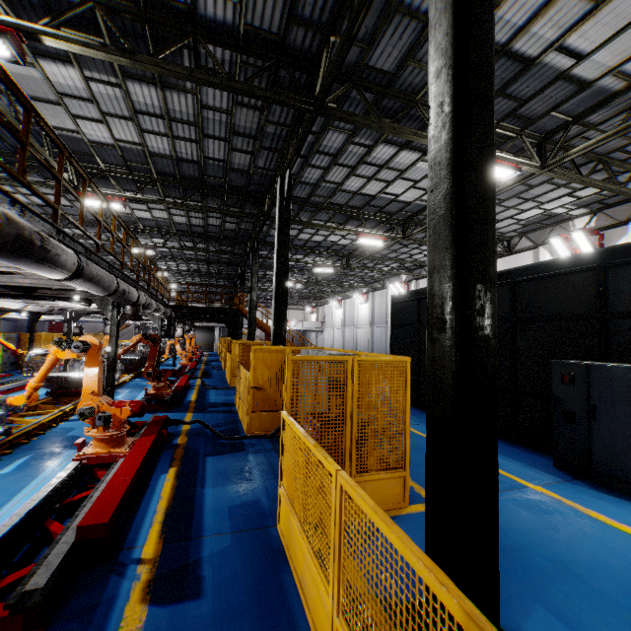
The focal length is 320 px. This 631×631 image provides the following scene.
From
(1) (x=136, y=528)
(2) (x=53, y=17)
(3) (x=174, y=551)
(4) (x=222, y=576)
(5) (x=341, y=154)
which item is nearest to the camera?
(4) (x=222, y=576)

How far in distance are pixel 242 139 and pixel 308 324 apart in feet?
132

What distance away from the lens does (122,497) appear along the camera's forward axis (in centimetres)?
366

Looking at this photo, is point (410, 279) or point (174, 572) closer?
point (174, 572)

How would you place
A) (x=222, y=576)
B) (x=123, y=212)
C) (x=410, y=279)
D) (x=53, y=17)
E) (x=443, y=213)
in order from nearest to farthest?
(x=443, y=213) < (x=222, y=576) < (x=53, y=17) < (x=123, y=212) < (x=410, y=279)

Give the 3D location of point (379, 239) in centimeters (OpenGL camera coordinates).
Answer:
(333, 400, -1650)

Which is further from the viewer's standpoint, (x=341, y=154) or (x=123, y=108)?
(x=341, y=154)

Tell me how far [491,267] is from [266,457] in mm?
5668

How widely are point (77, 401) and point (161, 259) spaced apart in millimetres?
21428

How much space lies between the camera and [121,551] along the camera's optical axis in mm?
3600

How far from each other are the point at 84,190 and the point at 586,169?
1606 centimetres

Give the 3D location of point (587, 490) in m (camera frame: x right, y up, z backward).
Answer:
(4.75, -3.06, -5.52)

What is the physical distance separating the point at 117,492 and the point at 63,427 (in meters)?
6.11

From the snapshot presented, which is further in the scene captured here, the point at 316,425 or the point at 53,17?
the point at 53,17

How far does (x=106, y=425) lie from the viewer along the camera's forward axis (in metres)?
5.41

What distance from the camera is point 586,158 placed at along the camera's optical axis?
10906 millimetres

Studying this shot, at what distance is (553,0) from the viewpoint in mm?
6059

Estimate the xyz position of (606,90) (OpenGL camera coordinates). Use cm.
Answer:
(758, 586, -821)

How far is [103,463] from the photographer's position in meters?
5.76

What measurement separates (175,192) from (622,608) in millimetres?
17642

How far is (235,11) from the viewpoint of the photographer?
21.4 ft

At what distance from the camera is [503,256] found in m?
20.0

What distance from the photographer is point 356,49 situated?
24.0 feet
